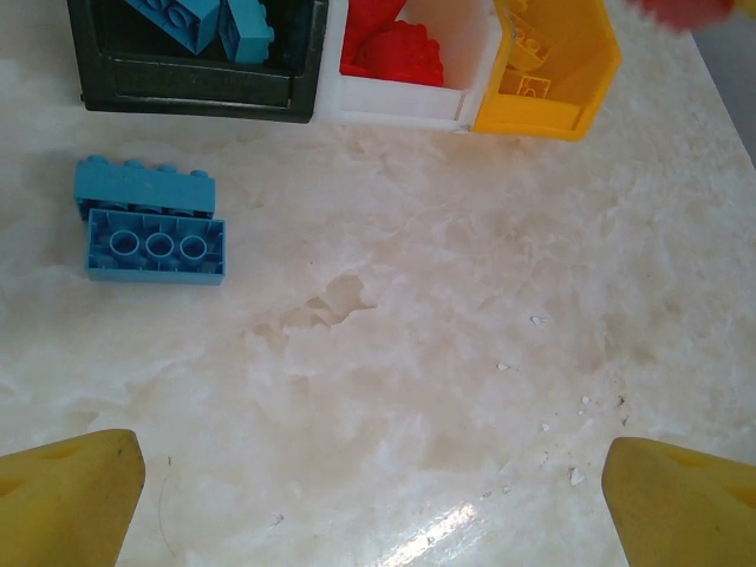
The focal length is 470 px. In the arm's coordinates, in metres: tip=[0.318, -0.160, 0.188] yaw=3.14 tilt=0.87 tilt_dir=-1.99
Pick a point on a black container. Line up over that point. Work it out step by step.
Black container: pixel (195, 92)
Spot straight below the gripper: (228, 446)
Error right in the picture ≈ -0.042 m
Error up in the picture ≈ 0.179 m
Picture right, in the arm's axes = (cos(yaw), sin(yaw)) = (cos(3.14), sin(3.14)) = (-1.000, 0.002)
Picture up, in the arm's axes = (-sin(yaw), cos(yaw)) = (-0.002, -1.000)
Move = error right * picture right + error up * picture up = -0.042 * (-1.000, 0.002) + 0.179 * (-0.002, -1.000) = (0.042, -0.179) m
New position = tip + move = (0.318, -0.160) + (0.042, -0.179) = (0.360, -0.339) m
Distance to move = sqrt(0.042^2 + (-0.179)^2) = 0.184 m
Lined up before moving (within 0.02 m)? 0.184 >= 0.02, so no
